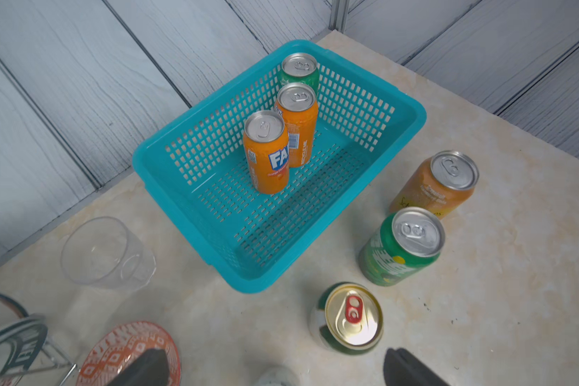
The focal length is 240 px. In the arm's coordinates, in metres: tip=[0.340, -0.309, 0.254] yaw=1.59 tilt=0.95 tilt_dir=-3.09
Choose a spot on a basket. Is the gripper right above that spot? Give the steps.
Basket: at (243, 284)
Going straight down, the gripper lands at: (276, 353)
Error right in the image ≈ -0.032 m
Error up in the image ≈ 0.058 m
Image right, in the arm's axes = (cos(yaw), sin(yaw)) = (cos(1.59), sin(1.59)) = (-0.019, 1.000)
Image up, in the arm's axes = (-sin(yaw), cos(yaw)) = (-1.000, -0.019)
Move = error right × image right + error up × image up = -0.032 × (-0.019, 1.000) + 0.058 × (-1.000, -0.019) = (-0.057, -0.033) m
Target = tip + move = (0.340, -0.309) + (-0.057, -0.033) = (0.283, -0.342) m
Distance to move = √((-0.057)² + (-0.033)²) = 0.066 m
Lined up (within 0.02 m)? 0.066 ≥ 0.02, so no
